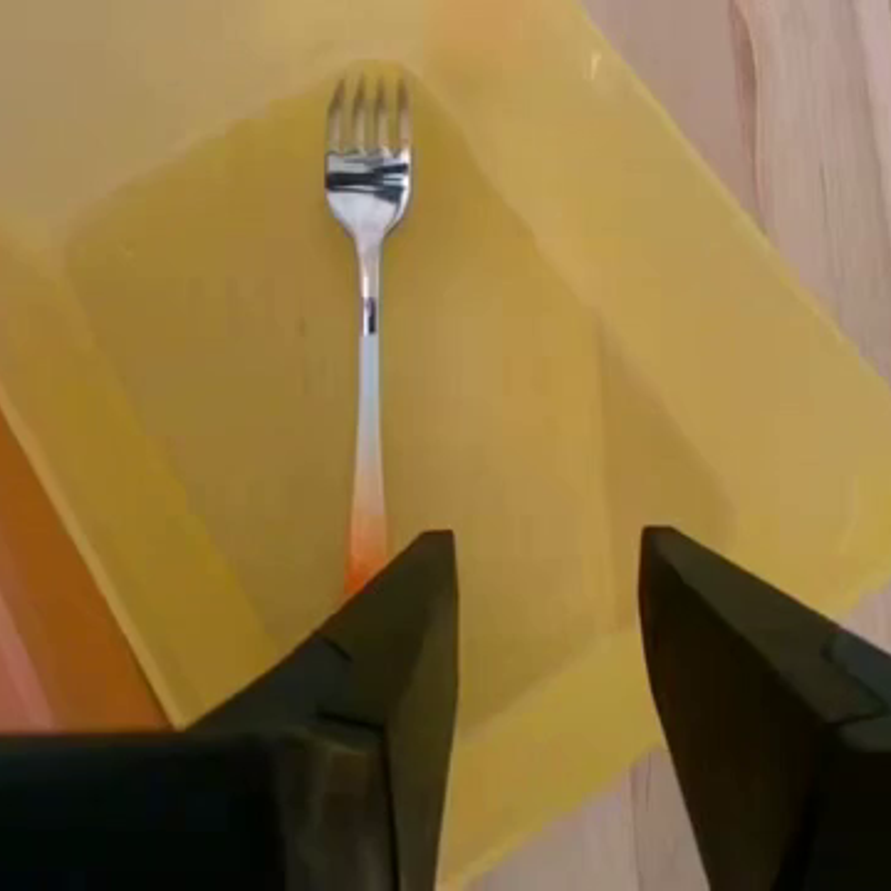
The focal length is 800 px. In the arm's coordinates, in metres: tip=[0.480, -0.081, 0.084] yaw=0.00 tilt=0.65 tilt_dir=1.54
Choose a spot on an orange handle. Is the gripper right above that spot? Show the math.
Orange handle: pixel (367, 525)
Where the gripper would land: (497, 631)
Gap right in the image ≈ -0.031 m
Gap up in the image ≈ 0.025 m
Image right, in the arm's axes = (cos(yaw), sin(yaw)) = (cos(0.00), sin(0.00)) = (1.000, 0.000)
Image up, in the arm's axes = (-sin(yaw), cos(yaw)) = (0.000, 1.000)
Move = gap right * image right + gap up * image up = -0.031 * (1.000, 0.000) + 0.025 * (0.000, 1.000) = (-0.031, 0.025) m
New position = tip + move = (0.480, -0.081) + (-0.031, 0.025) = (0.449, -0.056) m
Length of the move = sqrt((-0.031)^2 + 0.025^2) = 0.040 m
Lined up (within 0.02 m)? 0.040 >= 0.02, so no
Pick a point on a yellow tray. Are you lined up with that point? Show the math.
Yellow tray: pixel (758, 372)
Where the gripper would land: (497, 631)
Gap right in the image ≈ 0.069 m
Gap up in the image ≈ 0.065 m
Image right, in the arm's axes = (cos(yaw), sin(yaw)) = (cos(0.00), sin(0.00)) = (1.000, 0.000)
Image up, in the arm's axes = (-sin(yaw), cos(yaw)) = (0.000, 1.000)
Move = gap right * image right + gap up * image up = 0.069 * (1.000, 0.000) + 0.065 * (0.000, 1.000) = (0.069, 0.065) m
New position = tip + move = (0.480, -0.081) + (0.069, 0.065) = (0.549, -0.016) m
Length of the move = sqrt(0.069^2 + 0.065^2) = 0.095 m
Lined up (within 0.02 m)? 0.095 >= 0.02, so no
